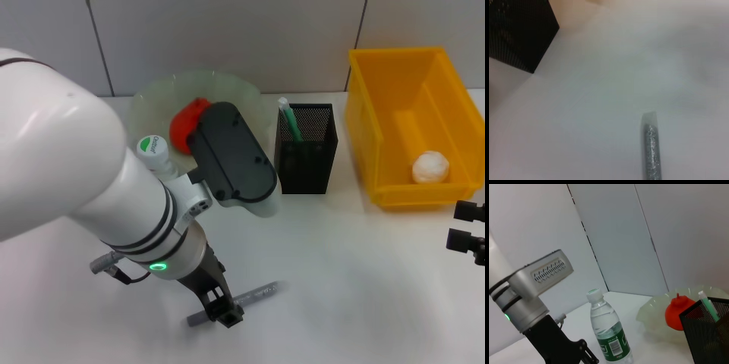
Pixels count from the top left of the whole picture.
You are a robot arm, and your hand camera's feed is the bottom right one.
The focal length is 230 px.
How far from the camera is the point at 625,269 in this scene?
89.5 centimetres

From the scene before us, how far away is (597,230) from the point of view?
36.88 inches

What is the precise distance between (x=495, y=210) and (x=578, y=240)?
0.334 m

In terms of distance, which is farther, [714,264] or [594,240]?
[594,240]

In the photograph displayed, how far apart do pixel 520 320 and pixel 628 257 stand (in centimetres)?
53.5

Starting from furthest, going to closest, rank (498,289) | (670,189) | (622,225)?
(622,225) → (670,189) → (498,289)

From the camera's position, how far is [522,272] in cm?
34.3

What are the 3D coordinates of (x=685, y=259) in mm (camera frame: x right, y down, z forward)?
(201, -42, 625)

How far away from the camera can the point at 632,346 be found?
558 mm

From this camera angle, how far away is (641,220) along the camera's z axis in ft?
2.297

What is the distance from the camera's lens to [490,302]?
85.3 cm

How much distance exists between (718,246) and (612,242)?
43.3 centimetres

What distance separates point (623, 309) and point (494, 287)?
1.683ft

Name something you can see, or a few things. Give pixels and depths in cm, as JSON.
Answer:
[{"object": "bottle", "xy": [608, 329], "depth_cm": 46.3}]

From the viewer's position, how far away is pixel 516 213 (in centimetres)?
88.3

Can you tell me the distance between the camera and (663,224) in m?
0.633

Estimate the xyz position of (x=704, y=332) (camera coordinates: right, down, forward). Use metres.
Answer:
(0.144, 0.090, 0.354)

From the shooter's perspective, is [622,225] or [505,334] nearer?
[622,225]
